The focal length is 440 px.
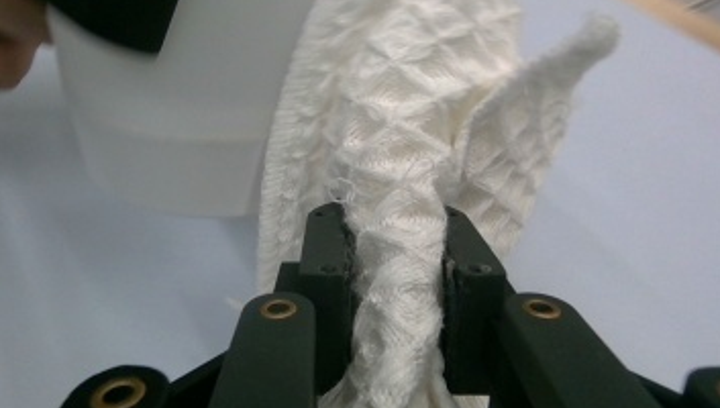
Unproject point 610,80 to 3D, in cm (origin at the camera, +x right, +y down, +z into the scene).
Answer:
(16.2, -8.0, 29.1)

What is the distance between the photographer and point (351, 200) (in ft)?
0.31

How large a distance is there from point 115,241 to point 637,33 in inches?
14.56

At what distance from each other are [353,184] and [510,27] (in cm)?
6.5

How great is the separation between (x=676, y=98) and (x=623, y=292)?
164mm

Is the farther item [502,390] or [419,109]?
[419,109]

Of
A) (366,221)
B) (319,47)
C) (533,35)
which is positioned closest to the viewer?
(366,221)

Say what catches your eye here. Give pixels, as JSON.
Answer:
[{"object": "cup", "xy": [162, 125]}]

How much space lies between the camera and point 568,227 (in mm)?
213

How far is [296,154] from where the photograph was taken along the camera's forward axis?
119 millimetres

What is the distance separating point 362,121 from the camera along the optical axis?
0.319 ft

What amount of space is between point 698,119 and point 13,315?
0.37 meters

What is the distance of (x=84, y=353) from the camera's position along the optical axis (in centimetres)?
15.7

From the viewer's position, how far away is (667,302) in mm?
193

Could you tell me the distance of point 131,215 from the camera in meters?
0.20

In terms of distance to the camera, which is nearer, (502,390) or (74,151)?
(502,390)

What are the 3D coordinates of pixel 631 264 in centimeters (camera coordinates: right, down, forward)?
(12.3, 2.8, 20.3)

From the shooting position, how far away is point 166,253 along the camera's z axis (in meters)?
0.18
